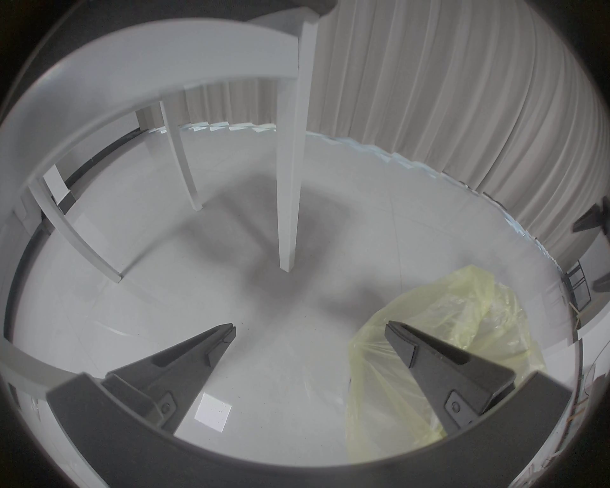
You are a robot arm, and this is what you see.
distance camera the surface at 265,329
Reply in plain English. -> Measured from the camera, the surface at 265,329 is 304 millimetres away.
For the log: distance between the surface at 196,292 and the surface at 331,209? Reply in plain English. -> The 3D distance between the surface at 196,292 and the surface at 331,209 comes to 462 millimetres.
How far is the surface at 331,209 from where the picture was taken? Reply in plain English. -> The camera sees the surface at 331,209 at a depth of 545 millimetres.
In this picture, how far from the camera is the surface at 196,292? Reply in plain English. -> The picture puts the surface at 196,292 at a depth of 328 millimetres.
